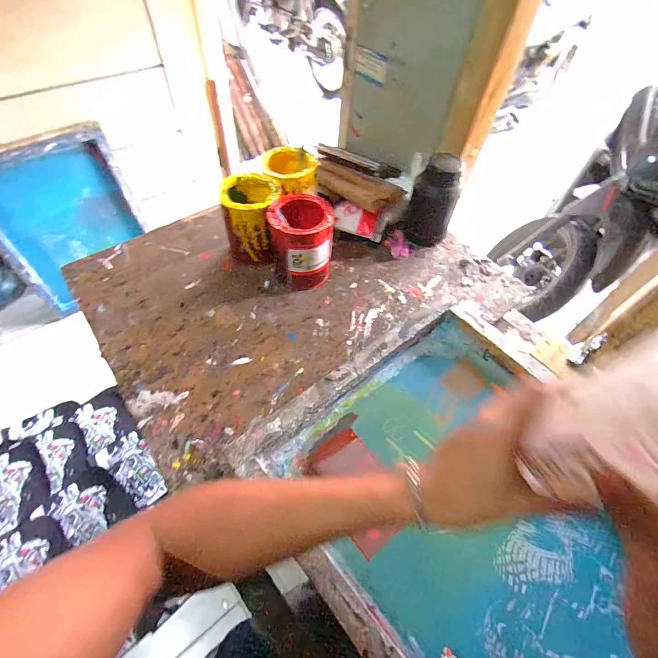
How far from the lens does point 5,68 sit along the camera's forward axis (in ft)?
3.311

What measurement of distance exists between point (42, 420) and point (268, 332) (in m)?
1.033

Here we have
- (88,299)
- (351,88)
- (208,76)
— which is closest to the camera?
(88,299)

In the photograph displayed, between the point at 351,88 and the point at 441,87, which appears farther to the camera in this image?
the point at 351,88

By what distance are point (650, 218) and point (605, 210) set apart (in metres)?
0.126

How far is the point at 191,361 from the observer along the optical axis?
57.8 cm

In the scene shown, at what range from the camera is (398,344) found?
56.8 cm

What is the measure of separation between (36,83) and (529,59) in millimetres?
2167

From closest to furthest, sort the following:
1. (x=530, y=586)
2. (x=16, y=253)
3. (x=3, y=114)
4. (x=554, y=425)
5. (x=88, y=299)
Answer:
(x=554, y=425) → (x=530, y=586) → (x=88, y=299) → (x=3, y=114) → (x=16, y=253)

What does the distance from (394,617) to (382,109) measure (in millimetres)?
894

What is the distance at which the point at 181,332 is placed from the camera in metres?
0.609

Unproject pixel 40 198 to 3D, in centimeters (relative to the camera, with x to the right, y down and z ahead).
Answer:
(-94.4, -42.8, 115.1)

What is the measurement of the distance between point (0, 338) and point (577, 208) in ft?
6.975

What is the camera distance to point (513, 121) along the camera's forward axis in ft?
6.686

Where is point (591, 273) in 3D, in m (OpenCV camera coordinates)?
(0.826, -0.173, 1.104)

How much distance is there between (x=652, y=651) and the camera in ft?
0.590

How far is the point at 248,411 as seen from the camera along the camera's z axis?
531 millimetres

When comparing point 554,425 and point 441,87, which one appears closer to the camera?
point 554,425

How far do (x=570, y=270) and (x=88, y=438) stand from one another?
1651 mm

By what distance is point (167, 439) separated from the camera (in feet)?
1.654

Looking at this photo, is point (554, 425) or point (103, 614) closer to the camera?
point (103, 614)

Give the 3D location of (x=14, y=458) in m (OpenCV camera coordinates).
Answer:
(-0.958, 0.393, 1.071)

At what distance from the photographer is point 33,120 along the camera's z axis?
1123mm
